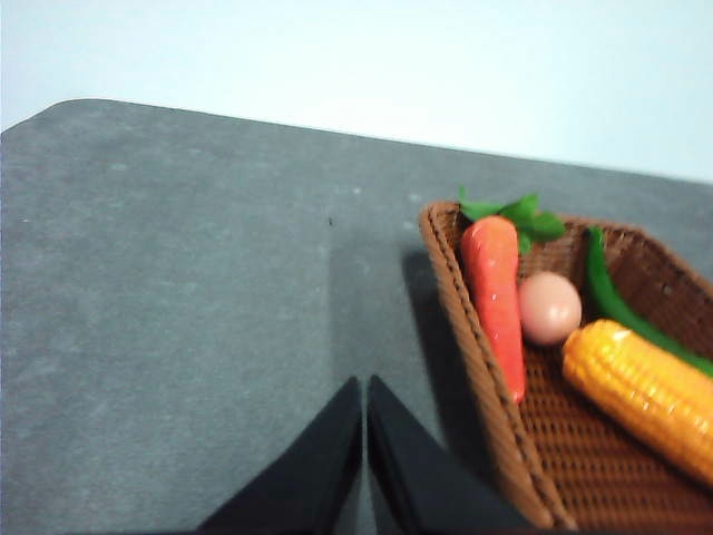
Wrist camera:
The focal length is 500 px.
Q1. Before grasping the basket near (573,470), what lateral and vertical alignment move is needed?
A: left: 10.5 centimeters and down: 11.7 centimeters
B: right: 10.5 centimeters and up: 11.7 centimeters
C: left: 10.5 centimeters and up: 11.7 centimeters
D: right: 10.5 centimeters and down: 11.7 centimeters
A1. D

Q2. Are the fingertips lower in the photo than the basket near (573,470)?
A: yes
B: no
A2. B

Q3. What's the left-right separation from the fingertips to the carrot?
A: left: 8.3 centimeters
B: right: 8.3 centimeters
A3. B

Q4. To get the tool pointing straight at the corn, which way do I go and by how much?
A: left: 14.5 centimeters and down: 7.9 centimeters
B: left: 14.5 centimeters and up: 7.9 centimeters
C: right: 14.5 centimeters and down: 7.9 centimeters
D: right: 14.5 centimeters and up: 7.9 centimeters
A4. C

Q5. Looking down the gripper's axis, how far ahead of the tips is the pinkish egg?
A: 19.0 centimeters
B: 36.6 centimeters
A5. A

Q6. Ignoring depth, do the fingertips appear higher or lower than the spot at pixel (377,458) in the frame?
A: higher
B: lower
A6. A

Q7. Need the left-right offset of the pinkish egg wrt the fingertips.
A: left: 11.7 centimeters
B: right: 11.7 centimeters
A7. B

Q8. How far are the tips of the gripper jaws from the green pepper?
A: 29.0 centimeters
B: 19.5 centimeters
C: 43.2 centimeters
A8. A

